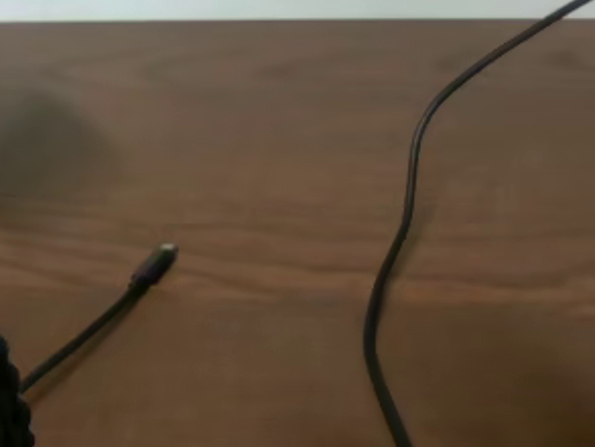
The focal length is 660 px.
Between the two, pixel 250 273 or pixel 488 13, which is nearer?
pixel 250 273

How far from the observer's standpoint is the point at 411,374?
287 millimetres

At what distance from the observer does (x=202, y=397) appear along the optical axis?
28.8cm

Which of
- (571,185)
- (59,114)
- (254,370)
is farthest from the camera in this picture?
(59,114)

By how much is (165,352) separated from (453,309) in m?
0.135

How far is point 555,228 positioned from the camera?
1.143ft

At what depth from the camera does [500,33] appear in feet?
1.787

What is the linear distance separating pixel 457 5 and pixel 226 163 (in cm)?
28.4

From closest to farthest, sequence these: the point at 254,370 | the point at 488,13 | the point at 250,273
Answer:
the point at 254,370
the point at 250,273
the point at 488,13

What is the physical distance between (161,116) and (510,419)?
32.1cm

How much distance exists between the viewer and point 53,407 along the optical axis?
293mm

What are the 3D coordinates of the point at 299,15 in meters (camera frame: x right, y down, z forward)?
(0.002, -0.194, 0.599)

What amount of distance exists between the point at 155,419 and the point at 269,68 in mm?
322

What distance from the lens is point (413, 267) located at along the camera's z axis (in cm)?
33.7

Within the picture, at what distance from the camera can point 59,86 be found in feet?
1.742

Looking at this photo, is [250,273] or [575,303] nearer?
[575,303]

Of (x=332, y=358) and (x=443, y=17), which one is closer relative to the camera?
(x=332, y=358)

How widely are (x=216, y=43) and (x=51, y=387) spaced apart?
1.169ft

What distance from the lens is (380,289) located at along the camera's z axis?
0.324 m

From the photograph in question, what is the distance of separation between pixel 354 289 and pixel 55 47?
0.411 meters

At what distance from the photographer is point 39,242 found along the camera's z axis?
380 mm

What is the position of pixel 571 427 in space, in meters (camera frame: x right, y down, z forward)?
(0.108, 0.080, 0.259)

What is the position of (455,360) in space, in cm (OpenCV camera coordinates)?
(6.9, 5.9, 29.0)
